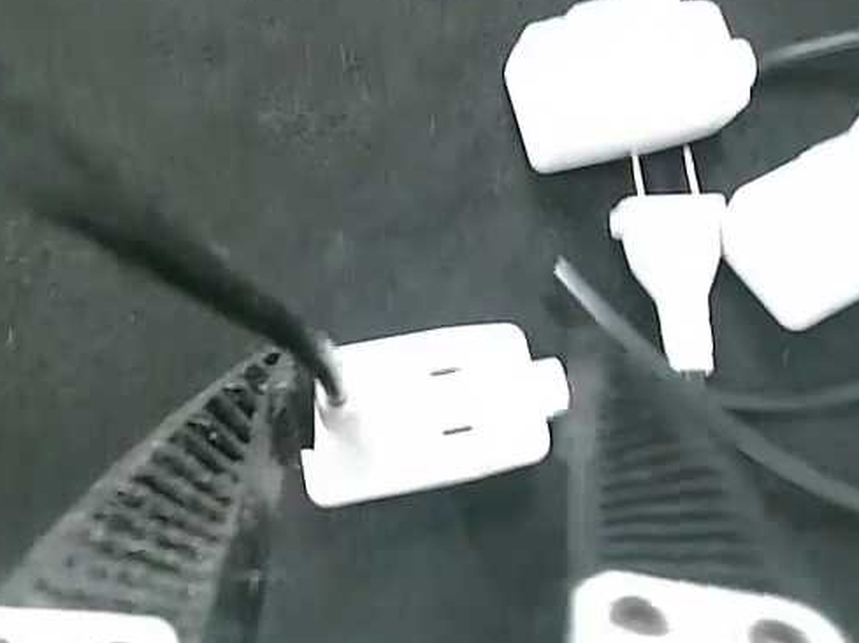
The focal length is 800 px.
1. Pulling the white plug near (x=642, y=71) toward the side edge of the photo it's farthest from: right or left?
Left.
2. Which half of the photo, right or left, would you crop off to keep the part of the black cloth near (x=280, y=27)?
Right.
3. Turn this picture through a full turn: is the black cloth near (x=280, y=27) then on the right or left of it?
Left.
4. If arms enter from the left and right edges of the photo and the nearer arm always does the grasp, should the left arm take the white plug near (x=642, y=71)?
No.
